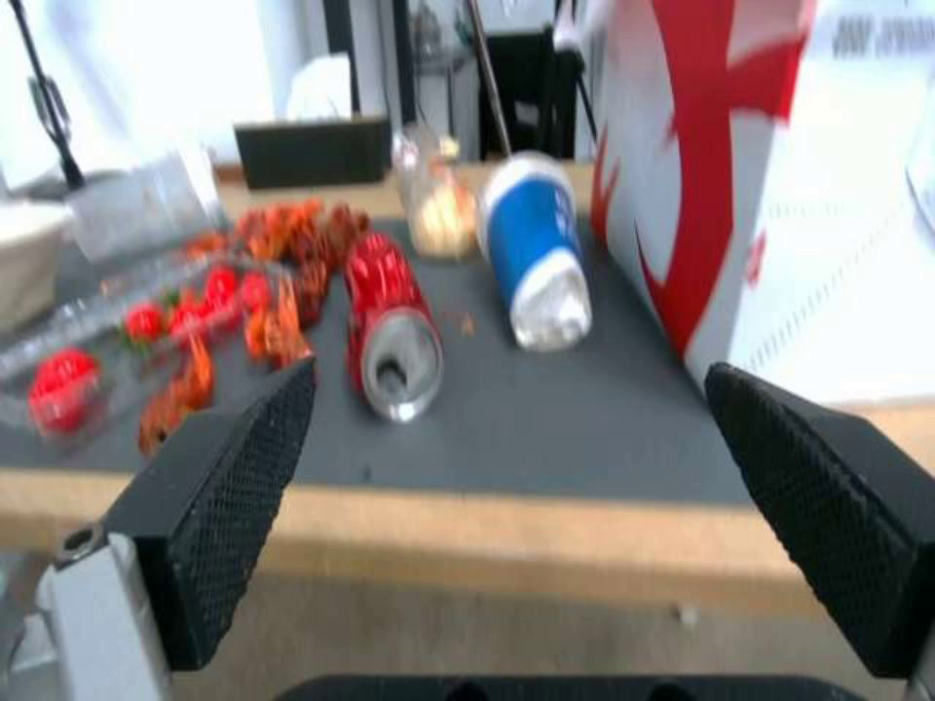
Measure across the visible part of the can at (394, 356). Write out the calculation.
True size ≈ 13.2 cm
Endpoints: (392, 240), (396, 422)
Apparent size = √((396 − 392)² + (422 − 240)²) = 182 px
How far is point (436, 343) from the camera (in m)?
0.299
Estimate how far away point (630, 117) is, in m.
0.372
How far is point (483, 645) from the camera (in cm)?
103.3
